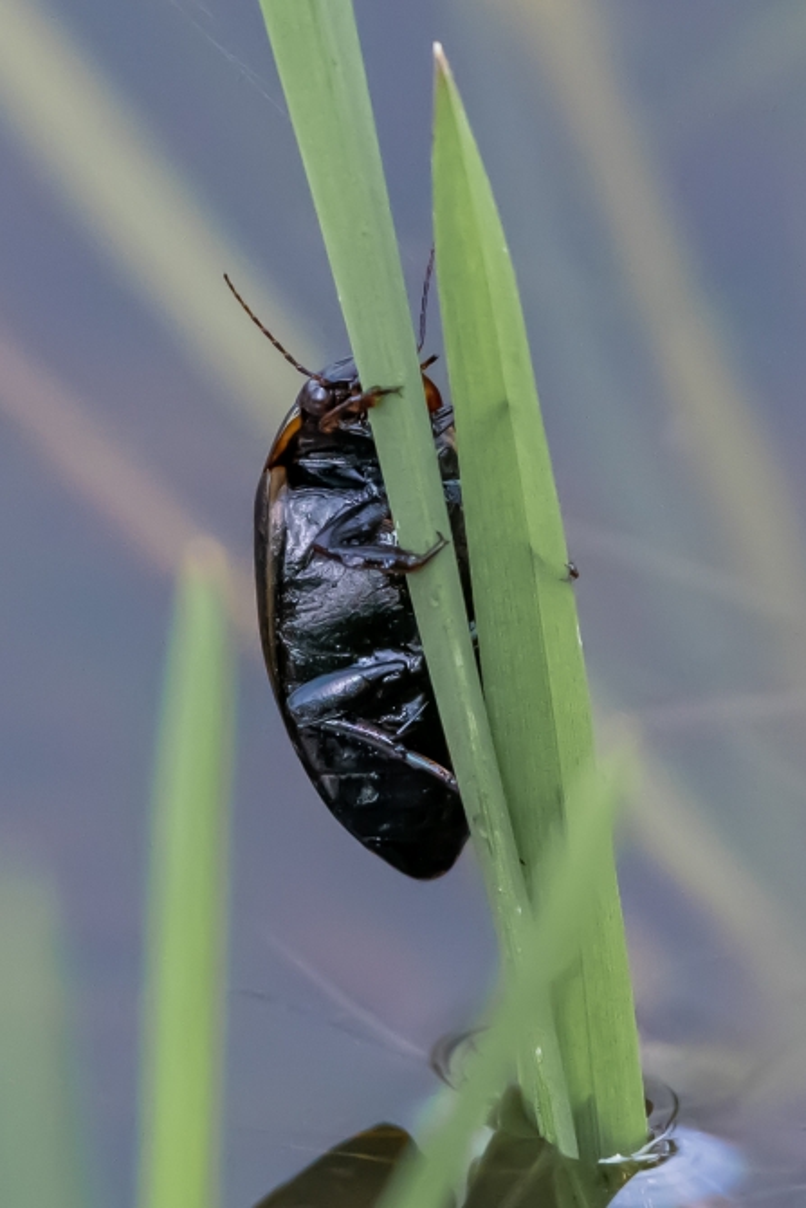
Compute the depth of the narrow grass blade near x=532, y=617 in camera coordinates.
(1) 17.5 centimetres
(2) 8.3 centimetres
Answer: 2
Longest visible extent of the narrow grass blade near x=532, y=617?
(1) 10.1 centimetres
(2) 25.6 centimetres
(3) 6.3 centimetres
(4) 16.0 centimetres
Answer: 3
